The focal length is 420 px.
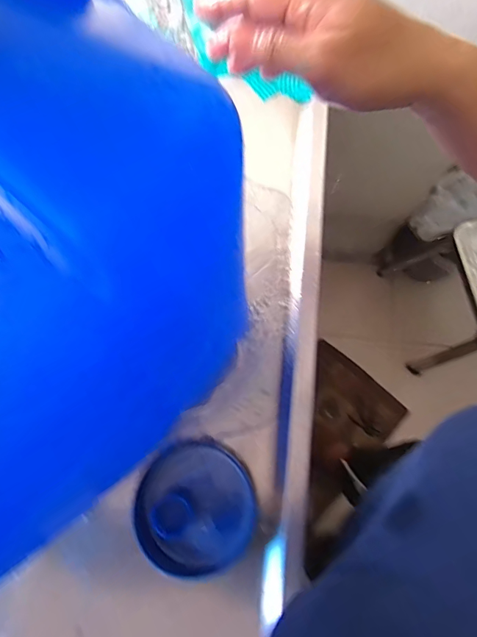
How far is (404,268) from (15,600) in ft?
4.116

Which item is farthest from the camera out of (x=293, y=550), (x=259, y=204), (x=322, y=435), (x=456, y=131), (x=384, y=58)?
(x=322, y=435)

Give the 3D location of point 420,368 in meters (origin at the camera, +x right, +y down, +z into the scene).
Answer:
(0.570, 0.152, 1.324)

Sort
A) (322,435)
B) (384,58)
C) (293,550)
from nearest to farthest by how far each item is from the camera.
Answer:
(384,58)
(293,550)
(322,435)

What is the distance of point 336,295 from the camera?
1356mm

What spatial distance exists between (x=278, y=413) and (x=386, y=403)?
97.0cm

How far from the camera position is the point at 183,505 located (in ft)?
1.501

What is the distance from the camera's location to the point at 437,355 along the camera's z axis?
1.310 meters

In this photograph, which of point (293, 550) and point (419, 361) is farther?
point (419, 361)

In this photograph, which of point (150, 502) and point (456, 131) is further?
point (150, 502)

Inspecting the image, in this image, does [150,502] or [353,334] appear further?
[353,334]

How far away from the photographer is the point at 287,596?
426mm

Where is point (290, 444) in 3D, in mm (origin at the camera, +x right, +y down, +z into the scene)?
(56, 132, 459)

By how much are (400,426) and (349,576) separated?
3.753ft

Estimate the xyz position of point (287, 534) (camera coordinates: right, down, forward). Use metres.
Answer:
(0.050, 0.213, 0.442)

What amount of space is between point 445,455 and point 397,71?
0.764ft

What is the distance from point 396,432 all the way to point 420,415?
3.61 inches

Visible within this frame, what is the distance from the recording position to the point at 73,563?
0.452 metres

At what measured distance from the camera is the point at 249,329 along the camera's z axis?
0.487 m

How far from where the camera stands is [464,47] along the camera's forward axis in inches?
8.47

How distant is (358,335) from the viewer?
135.7 centimetres

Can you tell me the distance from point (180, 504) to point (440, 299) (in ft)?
3.713

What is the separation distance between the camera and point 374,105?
232 mm
